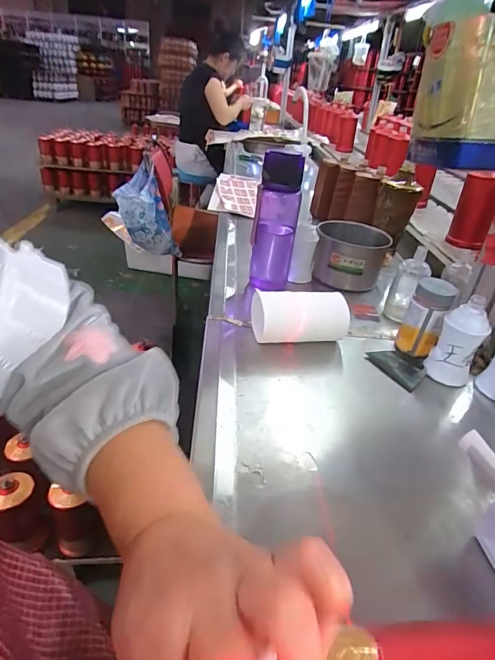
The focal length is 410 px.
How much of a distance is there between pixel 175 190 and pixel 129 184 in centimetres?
54.8

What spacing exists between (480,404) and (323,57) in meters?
1.86

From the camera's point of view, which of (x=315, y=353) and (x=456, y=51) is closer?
(x=456, y=51)

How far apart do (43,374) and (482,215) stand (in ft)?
3.29

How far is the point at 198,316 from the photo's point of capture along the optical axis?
6.544 feet

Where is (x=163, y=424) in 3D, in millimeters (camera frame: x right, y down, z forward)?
(-56, 63, 273)

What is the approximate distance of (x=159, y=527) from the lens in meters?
0.21

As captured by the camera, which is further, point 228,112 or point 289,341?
point 228,112

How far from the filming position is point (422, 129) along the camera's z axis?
1.583ft

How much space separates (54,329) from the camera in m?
0.28

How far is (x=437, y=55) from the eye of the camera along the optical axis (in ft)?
1.47

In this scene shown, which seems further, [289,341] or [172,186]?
[172,186]

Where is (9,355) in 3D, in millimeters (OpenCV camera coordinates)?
(-150, 16, 259)

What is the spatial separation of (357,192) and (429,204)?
430mm

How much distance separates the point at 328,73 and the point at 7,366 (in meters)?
2.09

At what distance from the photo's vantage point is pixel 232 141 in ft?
7.14

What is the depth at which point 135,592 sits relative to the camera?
17.8 centimetres

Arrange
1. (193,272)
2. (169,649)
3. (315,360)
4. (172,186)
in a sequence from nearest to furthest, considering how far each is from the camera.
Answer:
(169,649) < (315,360) < (172,186) < (193,272)

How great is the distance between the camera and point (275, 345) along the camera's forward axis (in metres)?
0.59

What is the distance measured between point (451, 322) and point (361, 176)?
23.27 inches

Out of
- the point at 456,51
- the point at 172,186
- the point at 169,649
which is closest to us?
the point at 169,649

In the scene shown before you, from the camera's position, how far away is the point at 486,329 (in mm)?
516

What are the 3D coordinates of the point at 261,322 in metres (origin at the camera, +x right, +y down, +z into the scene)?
(0.019, -0.011, 0.572)
